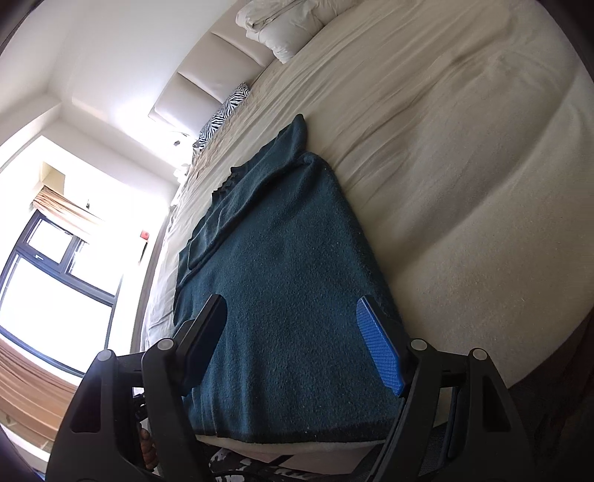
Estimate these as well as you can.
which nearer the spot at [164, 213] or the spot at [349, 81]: the spot at [349, 81]
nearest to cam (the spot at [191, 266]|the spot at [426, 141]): the spot at [426, 141]
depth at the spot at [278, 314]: 24.7 centimetres
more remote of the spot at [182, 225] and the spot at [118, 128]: the spot at [118, 128]
